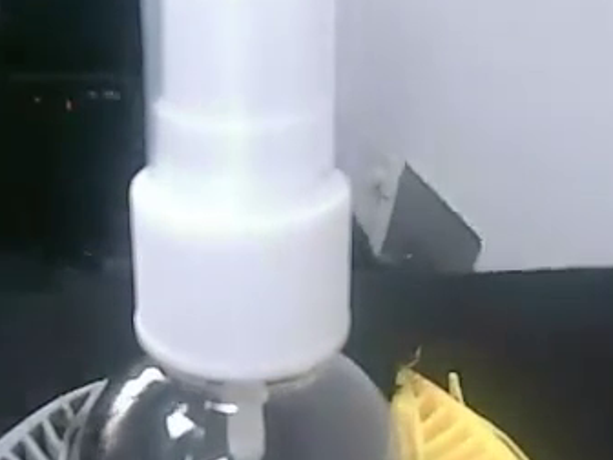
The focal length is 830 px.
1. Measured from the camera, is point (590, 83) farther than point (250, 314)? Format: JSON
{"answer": true}
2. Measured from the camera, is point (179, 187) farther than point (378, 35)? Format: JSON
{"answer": false}
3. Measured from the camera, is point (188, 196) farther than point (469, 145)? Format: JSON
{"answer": false}
